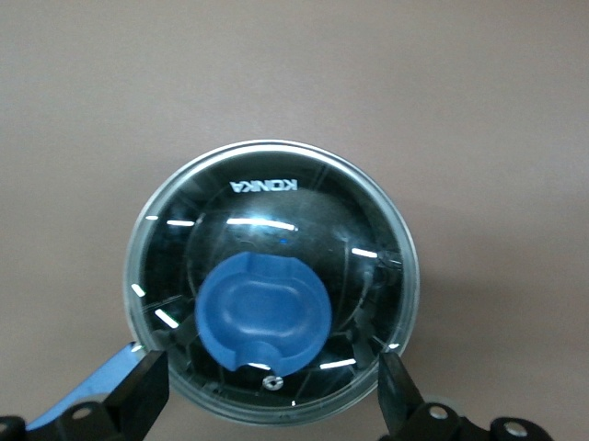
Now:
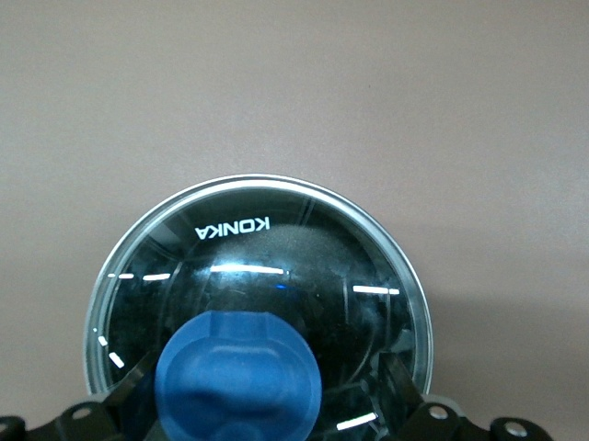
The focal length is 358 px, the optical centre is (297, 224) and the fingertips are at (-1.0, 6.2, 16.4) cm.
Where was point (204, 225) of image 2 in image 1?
[239, 180]
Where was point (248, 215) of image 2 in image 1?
[277, 176]
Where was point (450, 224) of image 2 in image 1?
[445, 205]
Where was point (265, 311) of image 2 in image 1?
[291, 257]
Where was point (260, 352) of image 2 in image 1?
[282, 289]
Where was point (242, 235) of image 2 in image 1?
[272, 193]
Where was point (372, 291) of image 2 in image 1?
[374, 253]
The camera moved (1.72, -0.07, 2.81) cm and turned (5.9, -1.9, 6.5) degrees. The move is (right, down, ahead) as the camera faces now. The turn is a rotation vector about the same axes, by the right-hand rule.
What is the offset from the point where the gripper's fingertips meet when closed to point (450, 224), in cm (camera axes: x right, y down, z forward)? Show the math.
Same point in image 1: (445, 205)
Lens distortion: small
Without the rotation = (445, 205) rotated by (-5.9, 1.9, -6.5) degrees = (458, 224)
Parallax in x = 458 − 450 = 8 px, too small to triangulate
Estimated depth ≈ 25.5 cm
Right of the camera = (x − centre x) × depth ÷ focal length = (450 − 297) × 25.5 ÷ 358 = 10.9 cm
Down from the camera = (y − centre y) × depth ÷ focal length = (224 − 224) × 25.5 ÷ 358 = 0.0 cm
Offset = (right, down, depth) − fingertips = (10.9, 0.0, 25.5) − (-1.0, 6.2, 16.4) = (11.9, -6.2, 9.1) cm
If I closed now, would that point be between the fingertips? no
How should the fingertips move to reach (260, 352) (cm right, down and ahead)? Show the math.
Same point in image 1: (282, 289)
Lens distortion: small
Without the rotation = (282, 289) rotated by (-5.9, 1.9, -6.5) degrees = (303, 328)
Parallax in x = 303 − 260 = 43 px
Pixels from centre = 303 − 297 = 6 px
Depth = (focal length × move right − pixels from centre × move ahead) ÷ parallax = (358 × 1.72 − 6 × 2.81) ÷ 43 = (615.76 − 16.86) ÷ 43 = 598.9 ÷ 43 = 13.9 cm
Right of the camera = (x − centre x) × depth ÷ focal length = (260 − 297) × 13.9 ÷ 358 = -1.4 cm
Down from the camera = (y − centre y) × depth ÷ focal length = (352 − 224) × 13.9 ÷ 358 = 5.0 cm
Offset = (right, down, depth) − fingertips = (-1.4, 5.0, 13.9) − (-1.0, 6.2, 16.4) = (-0.4, -1.2, -2.5) cm
If I closed now, would that point be between the fingertips? maybe
